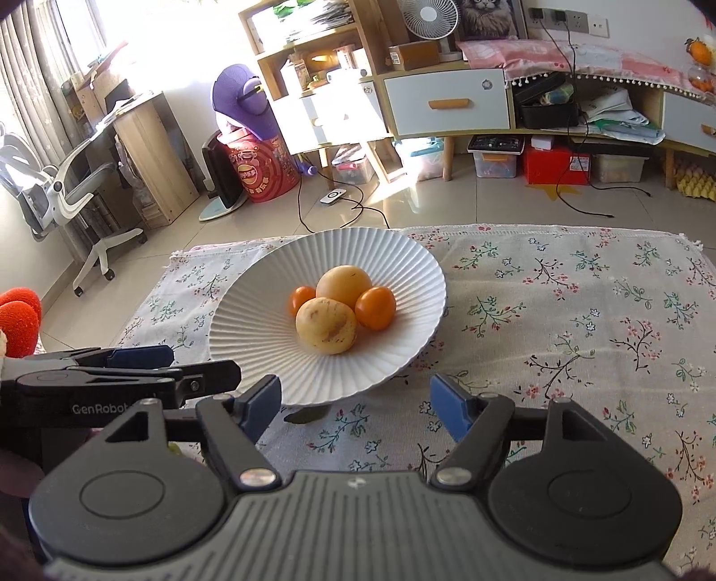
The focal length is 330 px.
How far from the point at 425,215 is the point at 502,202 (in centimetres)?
24.8

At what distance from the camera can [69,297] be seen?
1.506 metres

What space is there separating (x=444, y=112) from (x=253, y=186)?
0.847 meters

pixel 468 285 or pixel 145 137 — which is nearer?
pixel 468 285

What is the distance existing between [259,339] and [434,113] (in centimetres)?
91.4

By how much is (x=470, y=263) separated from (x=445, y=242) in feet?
0.142

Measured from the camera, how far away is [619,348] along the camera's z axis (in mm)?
204

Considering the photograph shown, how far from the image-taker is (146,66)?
118.7cm

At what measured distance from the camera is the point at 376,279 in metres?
0.318

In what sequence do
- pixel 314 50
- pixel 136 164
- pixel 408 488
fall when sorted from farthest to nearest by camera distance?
pixel 136 164, pixel 314 50, pixel 408 488

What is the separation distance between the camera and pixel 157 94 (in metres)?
1.272

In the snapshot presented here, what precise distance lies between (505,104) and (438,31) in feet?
1.046

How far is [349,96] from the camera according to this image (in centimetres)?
91.4

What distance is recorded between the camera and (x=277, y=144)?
4.092ft

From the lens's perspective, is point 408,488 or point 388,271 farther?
point 388,271

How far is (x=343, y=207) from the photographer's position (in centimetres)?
113.0

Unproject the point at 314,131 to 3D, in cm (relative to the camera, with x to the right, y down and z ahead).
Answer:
(-14.1, -59.5, 104.2)

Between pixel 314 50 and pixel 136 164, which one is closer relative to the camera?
pixel 314 50

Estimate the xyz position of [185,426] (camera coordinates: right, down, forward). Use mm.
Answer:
(-48, 35, 81)

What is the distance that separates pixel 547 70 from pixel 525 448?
0.984 metres

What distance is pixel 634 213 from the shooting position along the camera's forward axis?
0.721 m

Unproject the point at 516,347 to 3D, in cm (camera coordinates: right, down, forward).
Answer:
(12.7, 3.5, 23.9)

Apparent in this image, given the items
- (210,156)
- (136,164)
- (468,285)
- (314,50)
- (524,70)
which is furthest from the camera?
(136,164)
